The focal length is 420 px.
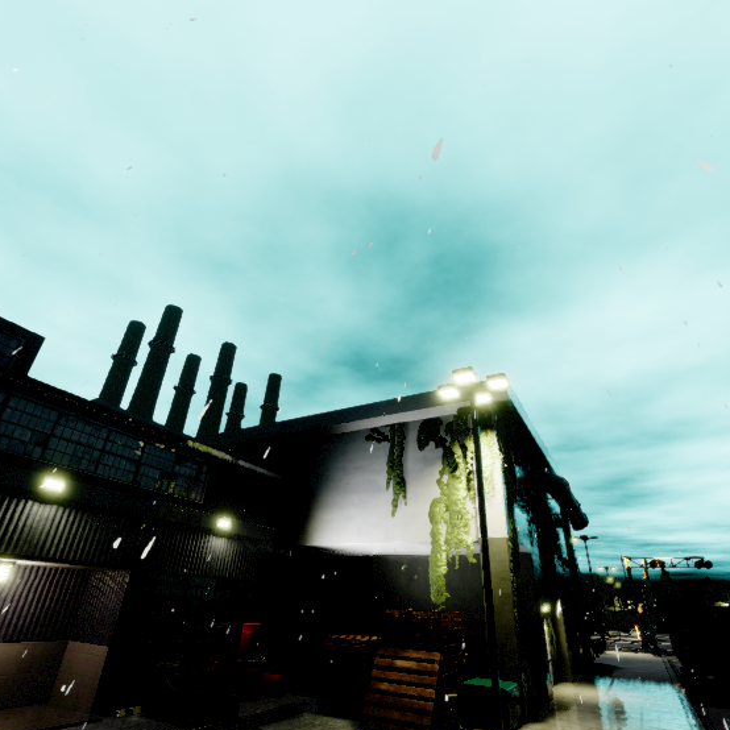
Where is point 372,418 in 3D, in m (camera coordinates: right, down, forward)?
(0.36, 2.49, 18.26)

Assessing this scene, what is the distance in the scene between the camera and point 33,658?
11.6 metres

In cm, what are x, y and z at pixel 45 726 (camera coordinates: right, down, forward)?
(-738, 847, 957)

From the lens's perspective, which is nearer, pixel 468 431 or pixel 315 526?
pixel 468 431

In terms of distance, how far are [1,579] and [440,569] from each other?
41.3 feet

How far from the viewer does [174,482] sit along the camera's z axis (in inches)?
569

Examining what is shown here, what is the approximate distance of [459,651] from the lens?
41.3ft

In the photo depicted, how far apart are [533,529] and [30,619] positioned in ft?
64.8

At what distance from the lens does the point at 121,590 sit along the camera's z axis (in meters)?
12.2

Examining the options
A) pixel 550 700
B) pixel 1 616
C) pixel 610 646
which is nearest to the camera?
pixel 1 616

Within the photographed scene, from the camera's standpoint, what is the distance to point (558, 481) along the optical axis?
70.0ft

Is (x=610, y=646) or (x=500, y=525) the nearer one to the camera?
(x=500, y=525)

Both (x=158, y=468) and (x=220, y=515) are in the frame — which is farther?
(x=220, y=515)

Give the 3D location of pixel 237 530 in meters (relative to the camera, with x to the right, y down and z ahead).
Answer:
(-4.86, 6.52, 16.10)

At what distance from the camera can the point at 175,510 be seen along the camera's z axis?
14097 mm

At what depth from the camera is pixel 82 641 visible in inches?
472

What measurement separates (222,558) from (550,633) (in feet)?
49.7

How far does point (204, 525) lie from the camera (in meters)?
14.9

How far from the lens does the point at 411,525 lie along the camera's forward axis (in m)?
16.1

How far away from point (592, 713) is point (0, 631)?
691 inches

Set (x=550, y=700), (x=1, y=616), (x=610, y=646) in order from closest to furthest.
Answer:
(x=1, y=616) < (x=550, y=700) < (x=610, y=646)

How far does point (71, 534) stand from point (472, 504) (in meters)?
12.5

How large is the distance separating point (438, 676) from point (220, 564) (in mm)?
8417
